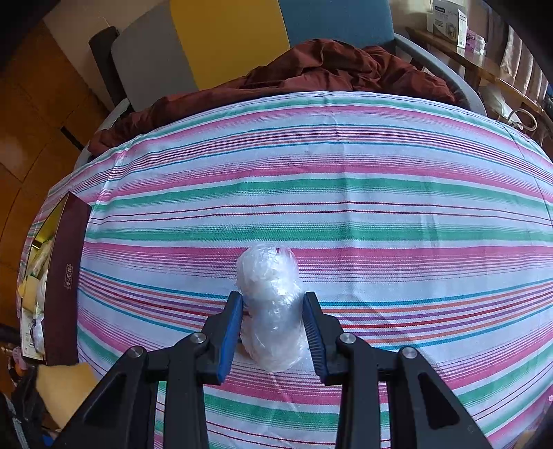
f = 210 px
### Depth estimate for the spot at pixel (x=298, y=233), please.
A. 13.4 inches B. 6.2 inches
B

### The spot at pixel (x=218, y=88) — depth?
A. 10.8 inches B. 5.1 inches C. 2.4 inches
A

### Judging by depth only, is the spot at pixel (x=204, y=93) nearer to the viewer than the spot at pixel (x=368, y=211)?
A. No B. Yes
A

